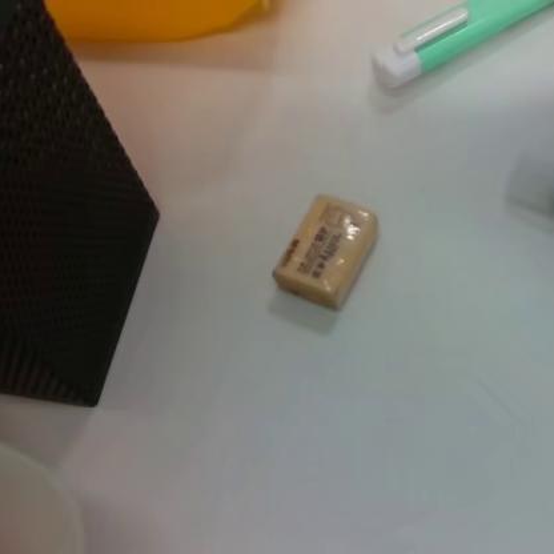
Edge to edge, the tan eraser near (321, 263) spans 0.023 meters.
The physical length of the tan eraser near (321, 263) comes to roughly 0.034 meters.
